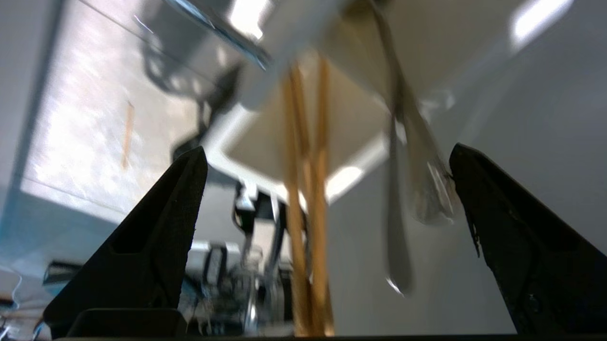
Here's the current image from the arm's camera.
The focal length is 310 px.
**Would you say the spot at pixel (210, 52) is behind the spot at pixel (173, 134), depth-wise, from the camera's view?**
No

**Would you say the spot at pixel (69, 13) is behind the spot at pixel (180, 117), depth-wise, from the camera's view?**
No

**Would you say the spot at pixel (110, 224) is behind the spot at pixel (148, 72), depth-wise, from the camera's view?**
Yes

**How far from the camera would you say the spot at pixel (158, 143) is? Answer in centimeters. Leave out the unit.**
88.9

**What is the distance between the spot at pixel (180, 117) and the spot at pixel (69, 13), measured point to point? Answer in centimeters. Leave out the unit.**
30.9

